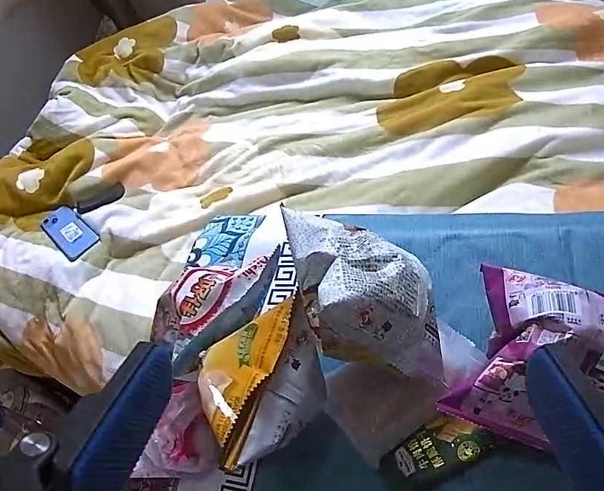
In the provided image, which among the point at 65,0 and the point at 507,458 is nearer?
the point at 507,458

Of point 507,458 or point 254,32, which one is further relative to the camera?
point 254,32

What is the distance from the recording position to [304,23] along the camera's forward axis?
97.9 centimetres

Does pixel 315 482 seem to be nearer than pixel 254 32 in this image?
Yes

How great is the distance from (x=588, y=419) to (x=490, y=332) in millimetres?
230

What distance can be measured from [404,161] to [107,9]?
50.53 inches

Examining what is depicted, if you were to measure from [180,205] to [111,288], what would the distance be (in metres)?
0.197

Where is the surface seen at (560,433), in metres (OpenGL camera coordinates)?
(0.059, -0.045, -0.086)

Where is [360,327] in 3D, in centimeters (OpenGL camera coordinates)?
(2.8, -4.1, -21.8)

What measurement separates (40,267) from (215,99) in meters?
0.517

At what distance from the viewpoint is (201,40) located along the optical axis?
1.075m

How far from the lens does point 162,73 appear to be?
1.047m

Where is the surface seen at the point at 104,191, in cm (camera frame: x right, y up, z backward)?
(-40.2, 10.5, -85.1)

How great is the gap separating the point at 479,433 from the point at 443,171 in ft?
1.415

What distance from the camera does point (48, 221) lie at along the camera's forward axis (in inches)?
32.31

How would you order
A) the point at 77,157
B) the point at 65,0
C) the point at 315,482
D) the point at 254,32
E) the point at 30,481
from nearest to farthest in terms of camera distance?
1. the point at 30,481
2. the point at 315,482
3. the point at 77,157
4. the point at 254,32
5. the point at 65,0

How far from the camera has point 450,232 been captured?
0.353 m

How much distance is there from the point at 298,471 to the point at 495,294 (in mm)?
175

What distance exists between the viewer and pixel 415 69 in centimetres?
77.9

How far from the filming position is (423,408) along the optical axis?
254 millimetres

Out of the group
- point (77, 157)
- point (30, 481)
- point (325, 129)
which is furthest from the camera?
point (77, 157)

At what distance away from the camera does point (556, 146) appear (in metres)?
0.561

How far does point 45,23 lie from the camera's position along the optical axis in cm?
115.3
